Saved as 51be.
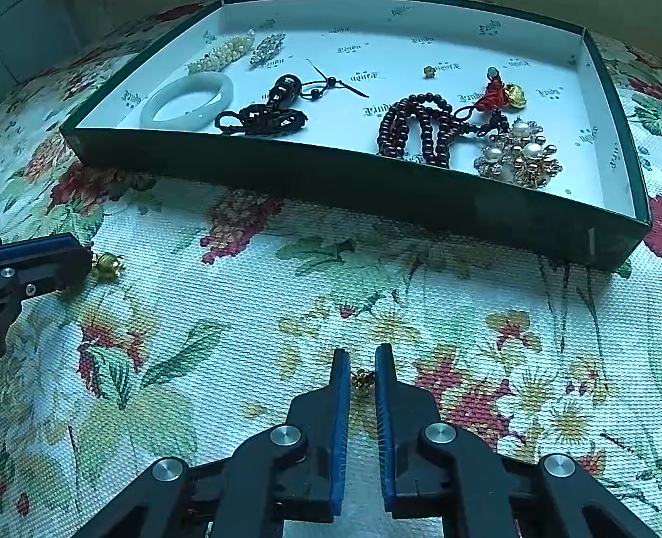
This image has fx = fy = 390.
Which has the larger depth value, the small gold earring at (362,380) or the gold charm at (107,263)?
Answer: gold charm
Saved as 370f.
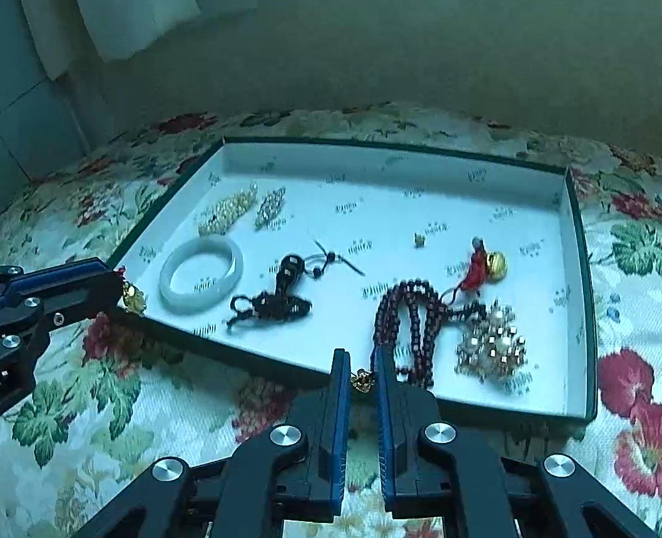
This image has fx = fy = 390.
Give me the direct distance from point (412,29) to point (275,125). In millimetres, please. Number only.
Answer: 224
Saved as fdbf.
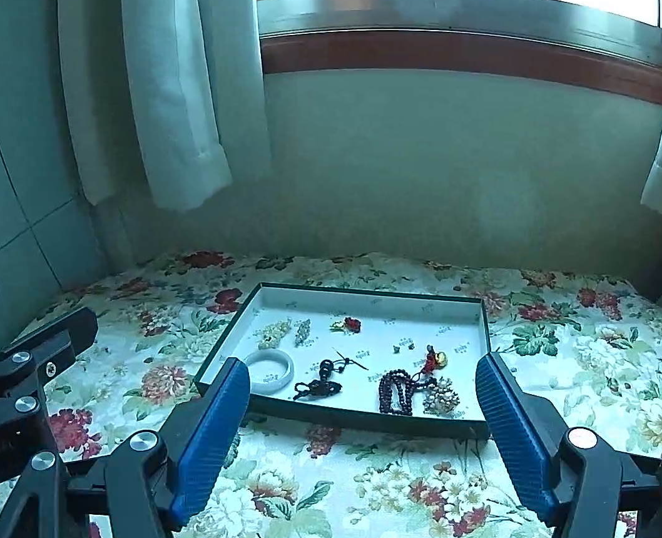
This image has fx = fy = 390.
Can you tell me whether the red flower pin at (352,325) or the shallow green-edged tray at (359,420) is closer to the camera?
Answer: shallow green-edged tray
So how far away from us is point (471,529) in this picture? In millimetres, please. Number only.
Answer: 266
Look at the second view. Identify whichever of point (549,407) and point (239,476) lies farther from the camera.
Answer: point (549,407)
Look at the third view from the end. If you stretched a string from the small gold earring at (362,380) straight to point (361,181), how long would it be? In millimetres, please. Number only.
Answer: 76
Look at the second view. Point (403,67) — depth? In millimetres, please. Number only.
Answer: 467
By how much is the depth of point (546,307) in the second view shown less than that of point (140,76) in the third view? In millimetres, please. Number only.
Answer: 251
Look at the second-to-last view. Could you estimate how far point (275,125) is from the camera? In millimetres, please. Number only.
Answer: 488
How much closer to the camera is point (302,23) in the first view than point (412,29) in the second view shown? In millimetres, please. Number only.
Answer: 132
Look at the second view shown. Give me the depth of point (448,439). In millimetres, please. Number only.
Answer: 72
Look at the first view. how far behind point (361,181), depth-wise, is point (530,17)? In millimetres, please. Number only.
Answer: 70
